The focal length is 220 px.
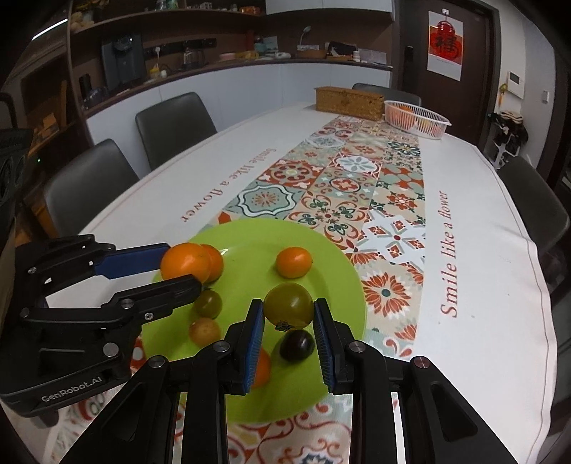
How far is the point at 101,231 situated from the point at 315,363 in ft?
1.44

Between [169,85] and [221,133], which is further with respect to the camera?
[169,85]

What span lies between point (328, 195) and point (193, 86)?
3.597 feet

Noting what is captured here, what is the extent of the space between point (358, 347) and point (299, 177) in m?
0.34

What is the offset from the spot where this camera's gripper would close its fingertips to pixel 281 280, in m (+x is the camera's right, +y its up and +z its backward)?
(-0.009, 0.001, -0.095)

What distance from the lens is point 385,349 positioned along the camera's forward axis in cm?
17.2

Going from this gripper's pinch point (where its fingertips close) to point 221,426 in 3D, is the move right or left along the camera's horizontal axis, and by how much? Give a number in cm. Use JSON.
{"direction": "left", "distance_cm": 2.0}

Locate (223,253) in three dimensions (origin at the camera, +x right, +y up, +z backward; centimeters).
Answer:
(-7.6, -0.9, -24.7)

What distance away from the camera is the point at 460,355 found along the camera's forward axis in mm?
153

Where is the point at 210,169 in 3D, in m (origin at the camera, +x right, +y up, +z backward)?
(-0.167, 0.162, -0.424)

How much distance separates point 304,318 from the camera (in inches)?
4.58

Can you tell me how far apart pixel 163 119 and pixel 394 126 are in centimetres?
95.6

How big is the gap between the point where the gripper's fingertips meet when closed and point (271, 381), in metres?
0.08

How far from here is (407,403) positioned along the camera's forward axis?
56mm

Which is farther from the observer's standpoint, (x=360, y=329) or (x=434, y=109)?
(x=434, y=109)

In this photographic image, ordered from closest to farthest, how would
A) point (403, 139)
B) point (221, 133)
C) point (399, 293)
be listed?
1. point (399, 293)
2. point (403, 139)
3. point (221, 133)

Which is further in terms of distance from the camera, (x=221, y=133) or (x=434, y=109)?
(x=434, y=109)

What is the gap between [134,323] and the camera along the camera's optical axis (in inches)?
2.95

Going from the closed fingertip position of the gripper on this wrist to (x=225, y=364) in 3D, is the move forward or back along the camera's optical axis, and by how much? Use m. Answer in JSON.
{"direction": "back", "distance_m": 0.057}

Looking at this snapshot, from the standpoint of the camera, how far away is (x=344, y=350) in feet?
0.26

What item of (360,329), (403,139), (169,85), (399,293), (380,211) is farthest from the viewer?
(169,85)

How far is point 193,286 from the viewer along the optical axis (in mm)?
119

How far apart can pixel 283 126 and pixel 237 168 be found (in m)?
0.29

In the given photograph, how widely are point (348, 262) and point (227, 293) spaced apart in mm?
128

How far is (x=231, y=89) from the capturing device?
3.577ft

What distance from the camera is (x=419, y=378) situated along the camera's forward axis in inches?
2.21

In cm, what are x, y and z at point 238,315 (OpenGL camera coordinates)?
(-4.8, -6.7, -20.0)
